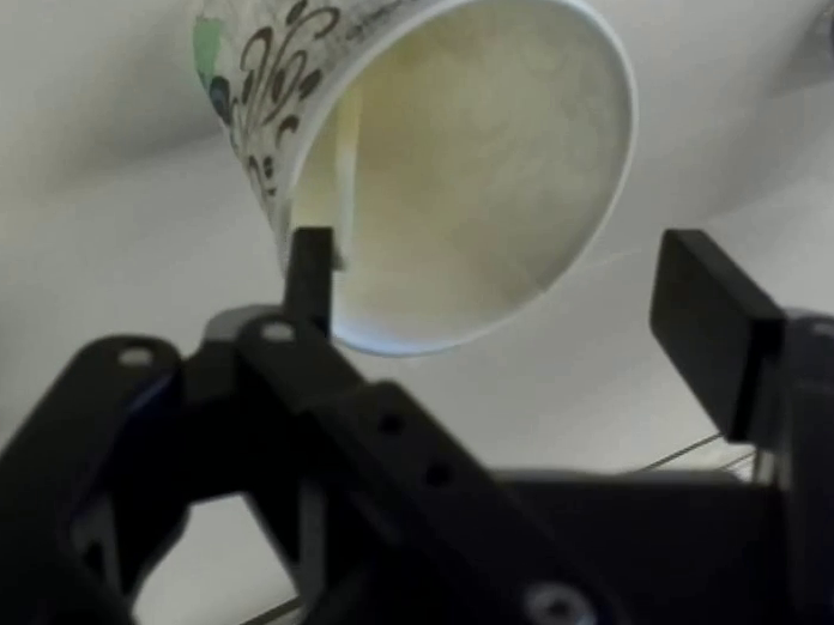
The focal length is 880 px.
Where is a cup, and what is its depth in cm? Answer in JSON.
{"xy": [417, 84], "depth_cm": 25.0}
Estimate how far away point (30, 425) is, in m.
0.101
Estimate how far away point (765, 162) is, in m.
0.415
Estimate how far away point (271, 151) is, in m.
0.181
